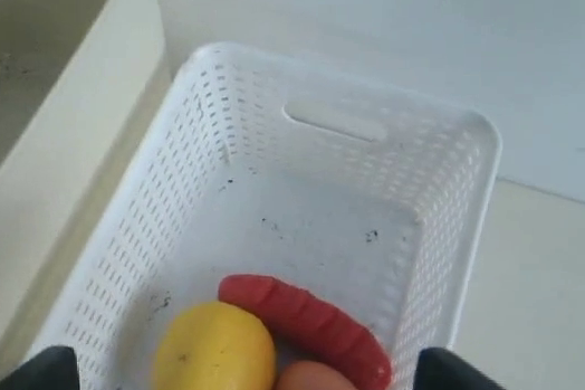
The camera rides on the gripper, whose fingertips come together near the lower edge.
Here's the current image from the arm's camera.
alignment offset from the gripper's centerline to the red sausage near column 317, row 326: Right 35 millimeters; down 62 millimeters
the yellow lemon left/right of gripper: Left
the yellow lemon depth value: 232 millimeters
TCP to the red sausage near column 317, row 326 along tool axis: 131 millimeters
